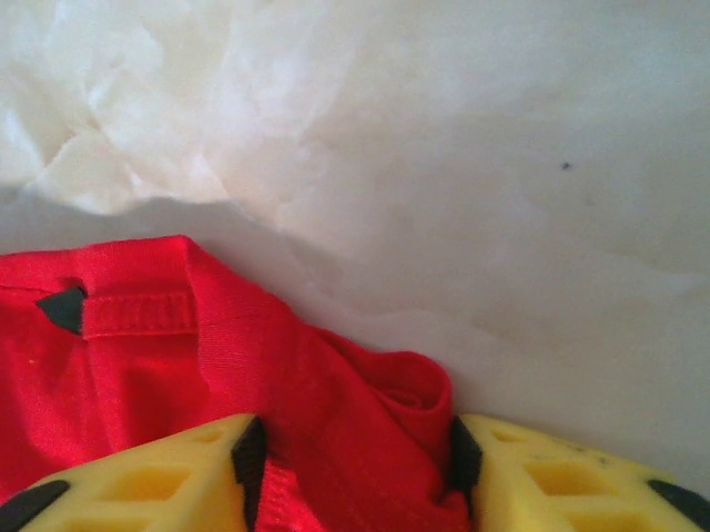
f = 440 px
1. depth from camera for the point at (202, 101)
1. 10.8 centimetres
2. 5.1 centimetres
1.
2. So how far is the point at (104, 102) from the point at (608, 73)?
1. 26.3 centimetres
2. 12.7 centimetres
2.
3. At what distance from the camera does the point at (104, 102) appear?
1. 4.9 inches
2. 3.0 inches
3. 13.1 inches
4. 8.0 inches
1.
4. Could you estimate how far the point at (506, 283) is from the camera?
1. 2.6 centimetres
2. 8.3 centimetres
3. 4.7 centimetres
2.
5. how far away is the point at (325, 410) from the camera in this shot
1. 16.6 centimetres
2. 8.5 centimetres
2.
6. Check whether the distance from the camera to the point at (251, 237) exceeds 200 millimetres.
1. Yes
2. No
2.
